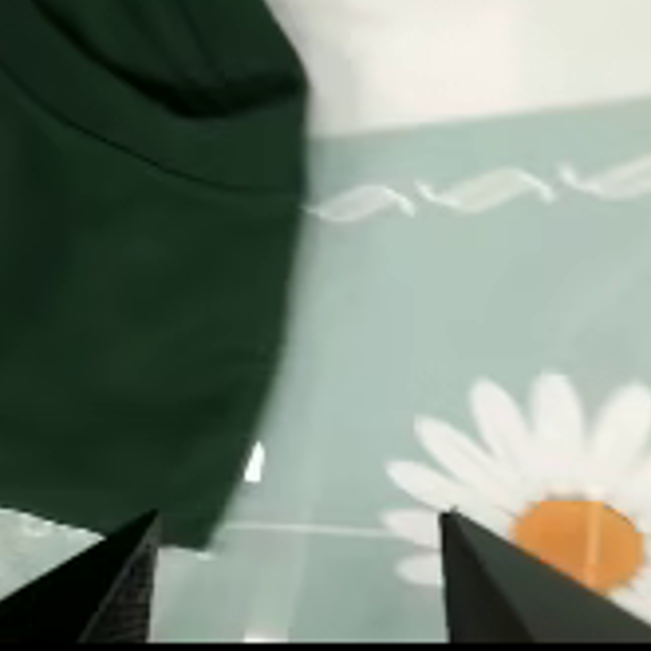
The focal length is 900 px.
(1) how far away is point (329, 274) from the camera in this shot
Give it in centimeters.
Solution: 26 cm
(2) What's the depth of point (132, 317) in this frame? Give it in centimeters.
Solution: 29 cm
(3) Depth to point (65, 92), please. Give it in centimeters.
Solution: 26 cm
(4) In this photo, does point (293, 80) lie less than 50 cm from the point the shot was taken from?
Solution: yes
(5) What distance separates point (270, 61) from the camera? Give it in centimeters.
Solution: 24 cm
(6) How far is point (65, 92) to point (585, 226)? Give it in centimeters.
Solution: 15 cm
